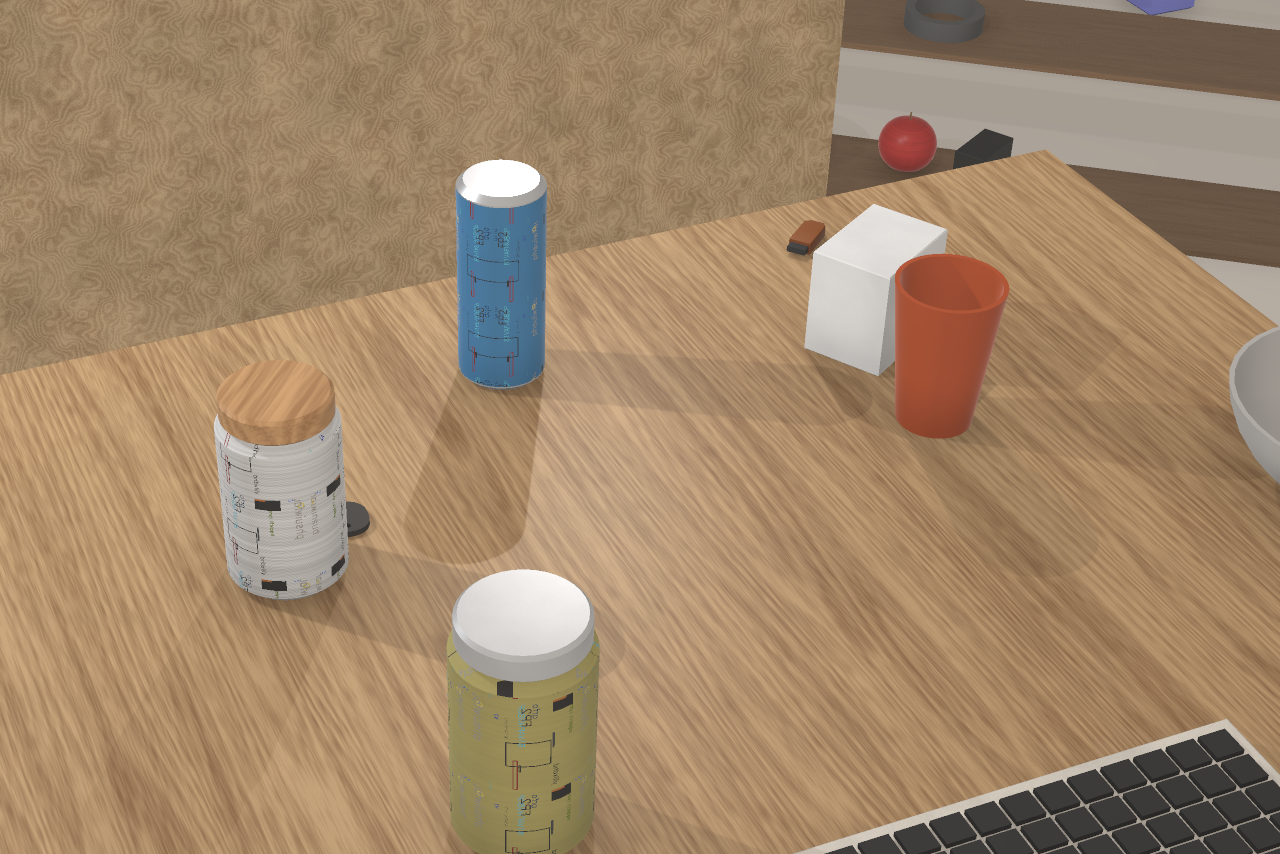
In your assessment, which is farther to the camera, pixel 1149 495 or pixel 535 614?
pixel 1149 495

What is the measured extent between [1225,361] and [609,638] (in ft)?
1.576

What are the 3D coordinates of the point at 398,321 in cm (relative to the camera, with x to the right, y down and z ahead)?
(-15.4, -6.7, 136.2)

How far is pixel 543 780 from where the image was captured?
3.122 feet

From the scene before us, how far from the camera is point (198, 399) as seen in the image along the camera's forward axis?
1283 mm

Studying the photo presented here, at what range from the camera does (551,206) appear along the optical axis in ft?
5.915

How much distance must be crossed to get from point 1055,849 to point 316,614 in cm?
40.0

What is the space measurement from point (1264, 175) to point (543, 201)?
187.3 centimetres

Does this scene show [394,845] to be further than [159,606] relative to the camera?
No

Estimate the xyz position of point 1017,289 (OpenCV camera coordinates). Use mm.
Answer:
(251, -91, 1421)

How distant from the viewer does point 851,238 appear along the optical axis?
1.325m

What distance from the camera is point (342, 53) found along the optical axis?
1.637 metres

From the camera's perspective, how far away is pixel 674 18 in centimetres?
175.5

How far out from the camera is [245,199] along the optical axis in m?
1.668

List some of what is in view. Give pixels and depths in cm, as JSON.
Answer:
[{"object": "plug", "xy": [806, 237], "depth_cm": 144.9}, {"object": "box", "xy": [864, 286], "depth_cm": 130.2}]

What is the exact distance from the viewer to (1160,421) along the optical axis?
4.268ft

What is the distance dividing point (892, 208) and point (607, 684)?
53.9 cm

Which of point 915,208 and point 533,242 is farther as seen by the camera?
point 915,208
